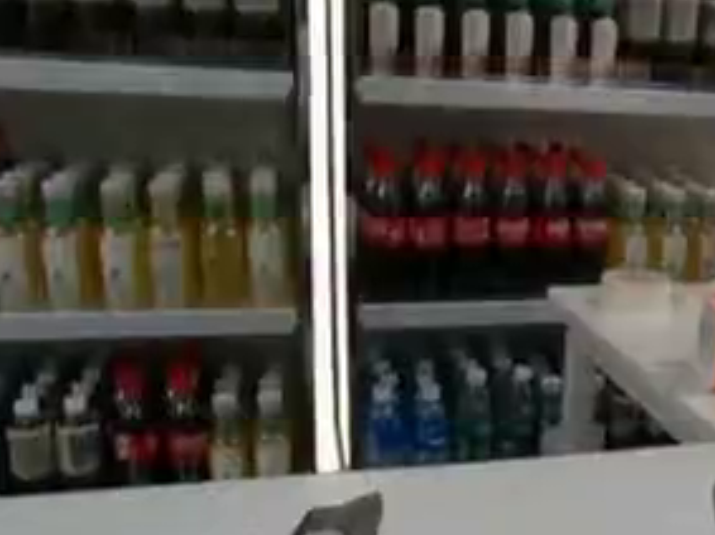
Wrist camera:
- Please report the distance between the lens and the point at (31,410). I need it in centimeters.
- Maybe 138.5 centimeters.
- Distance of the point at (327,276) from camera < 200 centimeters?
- Yes
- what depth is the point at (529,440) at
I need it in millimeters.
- It's about 1445 millimeters away.
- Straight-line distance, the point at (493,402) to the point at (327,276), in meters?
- ~0.398 meters
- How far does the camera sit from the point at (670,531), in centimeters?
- It's roughly 53.4 centimeters from the lens.
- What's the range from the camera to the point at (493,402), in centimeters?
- I'd estimate 143.1 centimeters.
